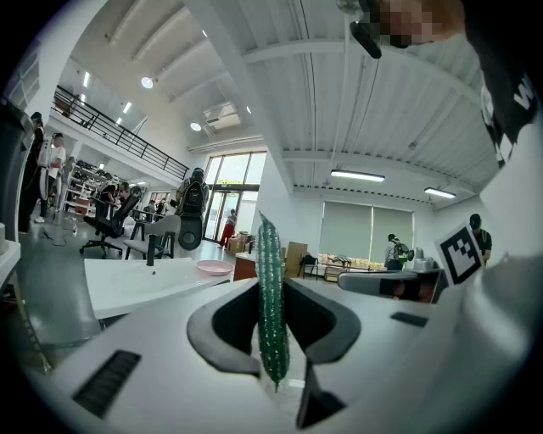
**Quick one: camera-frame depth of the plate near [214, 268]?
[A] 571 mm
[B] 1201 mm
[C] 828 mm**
C

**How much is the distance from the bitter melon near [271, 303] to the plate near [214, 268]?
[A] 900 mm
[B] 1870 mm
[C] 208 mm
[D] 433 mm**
A

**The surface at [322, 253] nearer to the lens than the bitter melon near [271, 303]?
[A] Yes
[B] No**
B

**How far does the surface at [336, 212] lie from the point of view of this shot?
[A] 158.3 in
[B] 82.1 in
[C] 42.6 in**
A

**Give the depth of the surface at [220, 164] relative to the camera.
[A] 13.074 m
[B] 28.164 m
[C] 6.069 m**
C

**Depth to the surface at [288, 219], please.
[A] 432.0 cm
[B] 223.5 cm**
A

